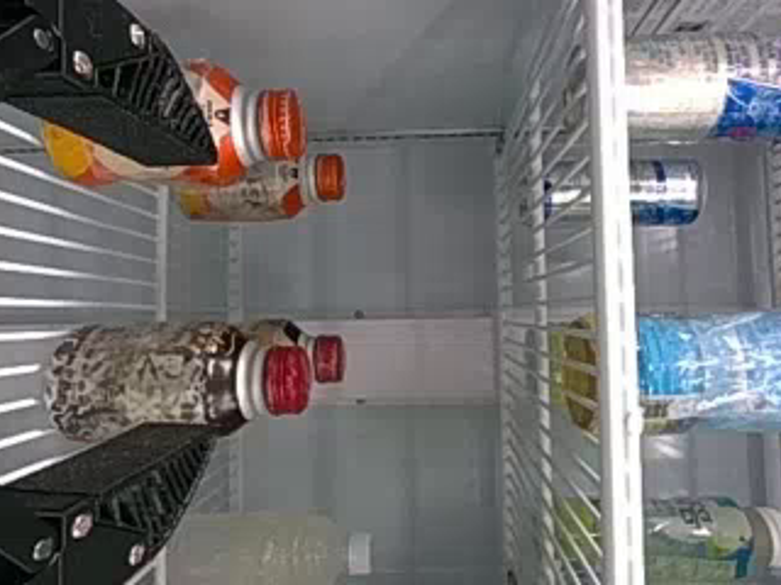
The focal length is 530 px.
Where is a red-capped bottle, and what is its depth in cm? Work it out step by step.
Pixel: (157, 371)
Endpoints: (47, 383), (308, 377)
Size in pixels = √((308 - 47)² + (383 - 377)²) = 261 px
Real size ≈ 13.4 cm
Distance = focal length × real size / size in pixels = 530 × 13.4 / 261 = 27.2 cm
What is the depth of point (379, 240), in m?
0.572
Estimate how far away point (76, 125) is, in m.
0.144
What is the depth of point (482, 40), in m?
0.366
